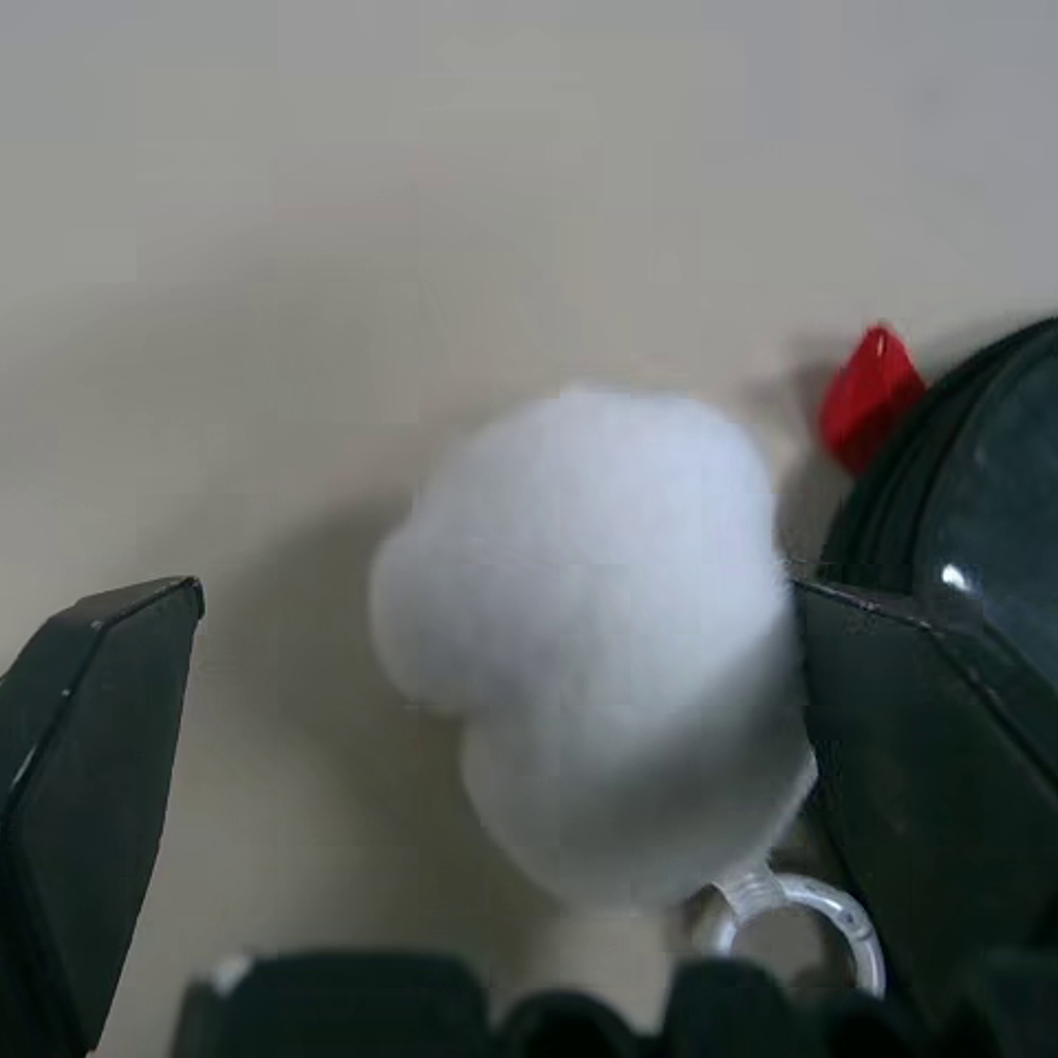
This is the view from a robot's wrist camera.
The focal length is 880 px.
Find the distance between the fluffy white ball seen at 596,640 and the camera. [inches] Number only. 3.5
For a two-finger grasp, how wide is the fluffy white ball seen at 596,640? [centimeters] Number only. 4.5
